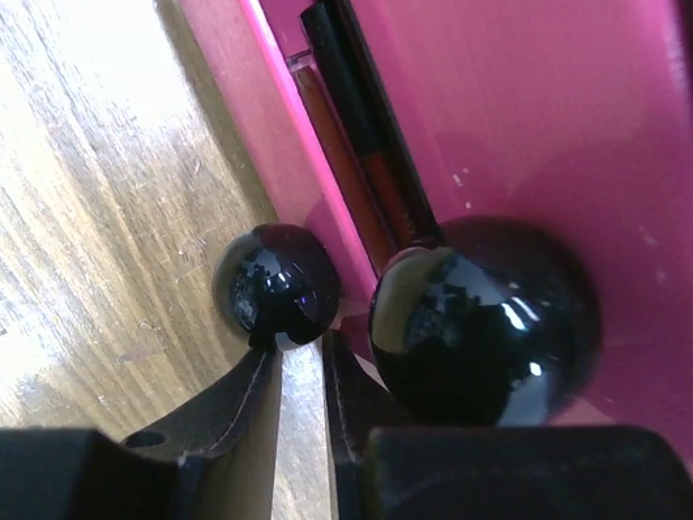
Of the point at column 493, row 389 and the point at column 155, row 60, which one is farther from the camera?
the point at column 155, row 60
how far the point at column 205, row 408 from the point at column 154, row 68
9.6 cm
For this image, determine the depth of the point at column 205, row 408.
8.8 cm
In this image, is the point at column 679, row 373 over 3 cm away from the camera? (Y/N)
Y
